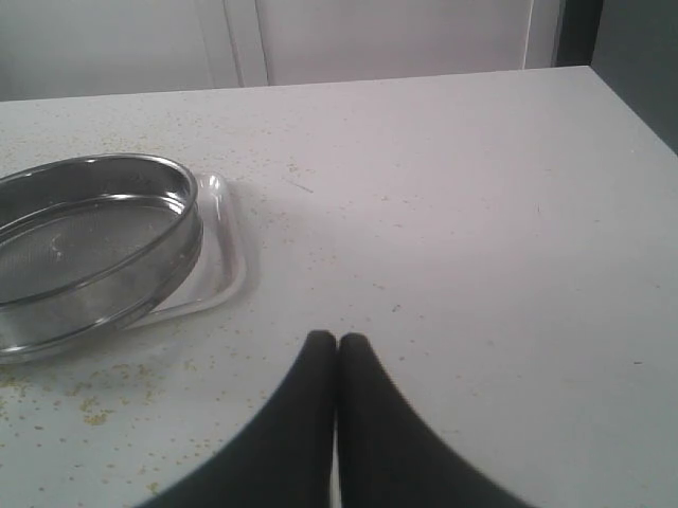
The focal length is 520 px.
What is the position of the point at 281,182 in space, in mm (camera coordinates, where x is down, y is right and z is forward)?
(-49, -54, 501)

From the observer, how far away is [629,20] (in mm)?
841

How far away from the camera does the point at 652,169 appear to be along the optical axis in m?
0.463

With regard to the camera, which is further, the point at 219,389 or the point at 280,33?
the point at 280,33

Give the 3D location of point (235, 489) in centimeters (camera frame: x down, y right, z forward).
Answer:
(3.0, -1.2, 6.1)

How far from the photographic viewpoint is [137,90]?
3.450 feet

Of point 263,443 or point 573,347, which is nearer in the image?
point 263,443

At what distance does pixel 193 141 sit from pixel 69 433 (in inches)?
14.24

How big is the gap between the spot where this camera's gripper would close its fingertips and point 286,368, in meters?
0.212

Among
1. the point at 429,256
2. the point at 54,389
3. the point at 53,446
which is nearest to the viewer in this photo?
the point at 53,446

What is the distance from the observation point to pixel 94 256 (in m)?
0.420

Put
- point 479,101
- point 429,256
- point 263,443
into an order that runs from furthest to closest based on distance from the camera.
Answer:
1. point 479,101
2. point 429,256
3. point 263,443

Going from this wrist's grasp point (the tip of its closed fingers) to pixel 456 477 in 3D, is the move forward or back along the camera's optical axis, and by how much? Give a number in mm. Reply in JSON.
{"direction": "back", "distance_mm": 55}

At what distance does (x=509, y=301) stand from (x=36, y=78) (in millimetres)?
1047

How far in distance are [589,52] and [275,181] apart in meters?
0.751

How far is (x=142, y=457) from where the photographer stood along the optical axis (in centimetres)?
28.4

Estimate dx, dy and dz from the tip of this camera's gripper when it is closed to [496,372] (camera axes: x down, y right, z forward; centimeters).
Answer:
(5.0, 9.4, 18.8)

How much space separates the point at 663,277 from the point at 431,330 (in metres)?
0.165

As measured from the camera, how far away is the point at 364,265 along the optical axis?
39.4cm

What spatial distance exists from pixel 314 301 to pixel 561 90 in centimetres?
42.5

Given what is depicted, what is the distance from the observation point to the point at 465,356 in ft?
1.048

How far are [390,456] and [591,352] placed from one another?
0.939ft

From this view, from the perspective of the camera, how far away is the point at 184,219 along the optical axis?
0.367 metres

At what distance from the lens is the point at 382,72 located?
1.044m

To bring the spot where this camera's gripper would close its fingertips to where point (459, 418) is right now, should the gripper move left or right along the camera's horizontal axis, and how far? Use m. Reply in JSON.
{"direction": "right", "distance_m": 0.067}

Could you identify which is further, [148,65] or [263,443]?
[148,65]

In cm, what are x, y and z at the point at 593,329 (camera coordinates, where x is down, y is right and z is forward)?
(6.0, 16.0, 32.7)
